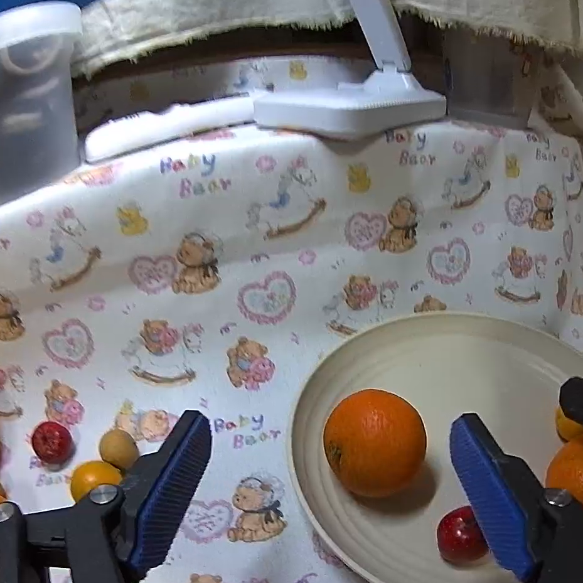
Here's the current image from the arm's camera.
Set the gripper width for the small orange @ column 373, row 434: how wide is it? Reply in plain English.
Maybe 45 millimeters.

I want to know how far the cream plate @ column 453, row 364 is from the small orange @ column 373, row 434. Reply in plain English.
The distance is about 112 millimeters.

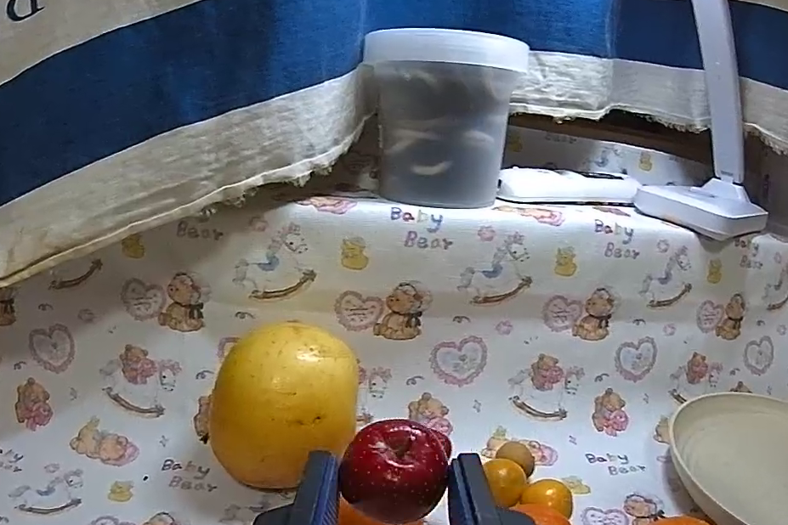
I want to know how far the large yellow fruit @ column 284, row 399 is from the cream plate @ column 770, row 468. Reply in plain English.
The distance is about 323 millimeters.

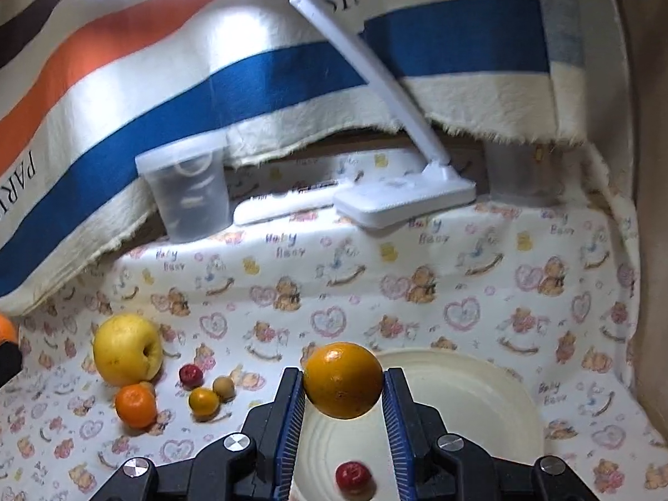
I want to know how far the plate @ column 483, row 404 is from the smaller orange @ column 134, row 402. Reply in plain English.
The distance is about 327 millimeters.

